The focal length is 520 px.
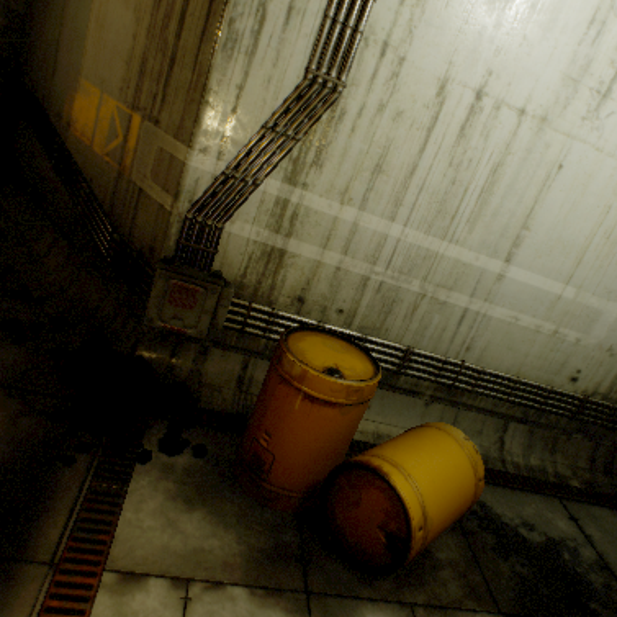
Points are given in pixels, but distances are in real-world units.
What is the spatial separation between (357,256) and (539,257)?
1796 millimetres

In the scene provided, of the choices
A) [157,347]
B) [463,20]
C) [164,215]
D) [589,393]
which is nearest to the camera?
[463,20]

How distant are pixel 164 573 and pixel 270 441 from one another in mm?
1035

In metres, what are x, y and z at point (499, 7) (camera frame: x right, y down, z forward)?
(1.51, -2.35, 4.00)

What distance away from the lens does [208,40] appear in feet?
13.3

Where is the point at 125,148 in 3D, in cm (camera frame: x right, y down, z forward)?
(-165, -147, 502)

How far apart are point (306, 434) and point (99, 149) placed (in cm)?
363

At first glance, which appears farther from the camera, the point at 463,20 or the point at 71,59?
the point at 71,59

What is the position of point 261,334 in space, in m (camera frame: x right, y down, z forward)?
(-0.42, 0.25, 4.93)

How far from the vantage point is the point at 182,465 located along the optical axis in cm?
404

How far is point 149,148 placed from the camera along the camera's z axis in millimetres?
4705

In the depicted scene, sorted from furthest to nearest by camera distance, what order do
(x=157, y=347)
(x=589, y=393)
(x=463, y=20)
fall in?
(x=589, y=393), (x=157, y=347), (x=463, y=20)

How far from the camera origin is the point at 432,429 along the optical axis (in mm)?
4194

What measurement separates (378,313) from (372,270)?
1.46 ft

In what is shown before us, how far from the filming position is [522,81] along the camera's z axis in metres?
4.23

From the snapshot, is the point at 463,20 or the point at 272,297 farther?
the point at 272,297

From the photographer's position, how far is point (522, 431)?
574 centimetres

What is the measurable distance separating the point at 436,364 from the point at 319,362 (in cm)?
200

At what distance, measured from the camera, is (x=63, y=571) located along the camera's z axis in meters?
2.99

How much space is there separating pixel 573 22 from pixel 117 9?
4042mm

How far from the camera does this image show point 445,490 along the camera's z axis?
3654 millimetres

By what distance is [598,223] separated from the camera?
4.80m

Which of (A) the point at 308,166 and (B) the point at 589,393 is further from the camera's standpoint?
(B) the point at 589,393
